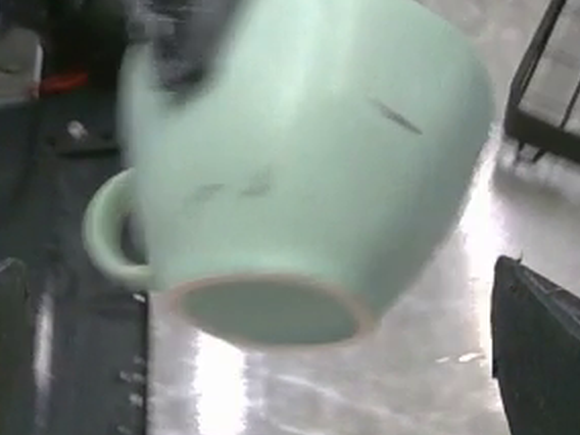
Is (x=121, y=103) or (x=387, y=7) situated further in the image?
(x=121, y=103)

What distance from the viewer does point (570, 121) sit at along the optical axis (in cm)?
51.7

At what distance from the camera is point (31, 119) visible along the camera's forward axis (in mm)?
583

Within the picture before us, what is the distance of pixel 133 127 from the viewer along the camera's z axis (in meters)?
0.188

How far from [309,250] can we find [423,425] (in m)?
0.344

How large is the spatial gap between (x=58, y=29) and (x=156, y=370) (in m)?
0.237

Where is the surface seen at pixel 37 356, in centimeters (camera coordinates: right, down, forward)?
(-16.3, 8.9, 51.9)

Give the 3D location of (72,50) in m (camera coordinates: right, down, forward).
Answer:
(-0.156, -0.120, 0.567)

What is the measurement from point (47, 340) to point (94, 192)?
104mm

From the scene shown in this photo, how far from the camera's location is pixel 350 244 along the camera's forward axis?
6.37 inches

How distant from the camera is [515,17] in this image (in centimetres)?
56.6

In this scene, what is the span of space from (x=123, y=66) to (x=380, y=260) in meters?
0.456

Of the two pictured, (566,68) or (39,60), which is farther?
(39,60)

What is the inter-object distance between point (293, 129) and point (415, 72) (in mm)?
30

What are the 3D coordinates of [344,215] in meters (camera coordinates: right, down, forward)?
(0.011, -0.001, 0.161)

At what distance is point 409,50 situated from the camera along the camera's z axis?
0.555 feet

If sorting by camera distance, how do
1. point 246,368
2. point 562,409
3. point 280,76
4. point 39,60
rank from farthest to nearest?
1. point 39,60
2. point 246,368
3. point 280,76
4. point 562,409

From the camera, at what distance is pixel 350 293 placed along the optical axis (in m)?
0.164

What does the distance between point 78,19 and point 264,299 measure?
0.418 metres

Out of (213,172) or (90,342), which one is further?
(90,342)

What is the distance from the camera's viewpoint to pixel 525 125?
47.5 cm

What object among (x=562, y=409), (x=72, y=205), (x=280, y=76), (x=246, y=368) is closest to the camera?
(x=562, y=409)

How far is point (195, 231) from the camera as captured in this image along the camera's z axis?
0.551 feet
